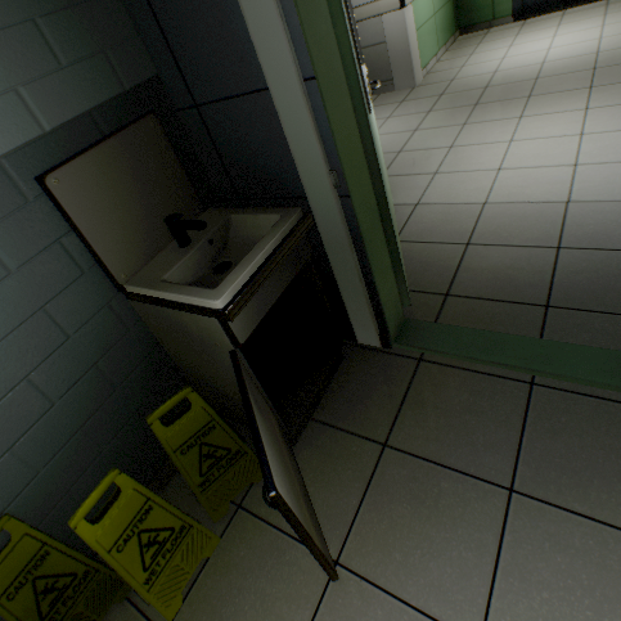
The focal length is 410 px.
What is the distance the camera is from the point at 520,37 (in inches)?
221

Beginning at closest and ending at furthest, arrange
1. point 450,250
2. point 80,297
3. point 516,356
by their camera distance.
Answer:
point 80,297 < point 516,356 < point 450,250

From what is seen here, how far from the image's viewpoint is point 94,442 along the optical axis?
1.76 m

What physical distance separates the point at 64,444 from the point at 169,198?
112cm

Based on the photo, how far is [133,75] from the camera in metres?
1.62

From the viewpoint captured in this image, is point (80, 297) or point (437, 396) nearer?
point (80, 297)

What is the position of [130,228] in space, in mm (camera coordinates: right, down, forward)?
(-778, -360, 1701)

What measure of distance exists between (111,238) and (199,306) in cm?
55

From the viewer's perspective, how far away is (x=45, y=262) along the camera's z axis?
146cm

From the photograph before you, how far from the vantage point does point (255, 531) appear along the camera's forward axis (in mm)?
1826

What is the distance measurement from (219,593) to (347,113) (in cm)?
196

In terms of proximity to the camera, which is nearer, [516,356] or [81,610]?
[81,610]

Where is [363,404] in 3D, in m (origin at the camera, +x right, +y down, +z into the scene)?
(0.25, 0.45, 2.12)

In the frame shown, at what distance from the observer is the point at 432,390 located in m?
2.06

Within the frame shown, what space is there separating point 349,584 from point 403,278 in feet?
4.67

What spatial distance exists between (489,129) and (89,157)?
3.66 meters

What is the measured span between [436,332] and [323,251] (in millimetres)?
766

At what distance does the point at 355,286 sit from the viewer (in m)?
2.07

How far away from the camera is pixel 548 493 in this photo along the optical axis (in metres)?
1.62

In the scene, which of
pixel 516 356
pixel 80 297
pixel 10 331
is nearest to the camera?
pixel 10 331

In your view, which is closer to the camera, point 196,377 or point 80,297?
point 80,297

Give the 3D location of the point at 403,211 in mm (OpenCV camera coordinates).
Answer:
(735, -808, 3282)

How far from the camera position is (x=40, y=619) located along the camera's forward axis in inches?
61.2
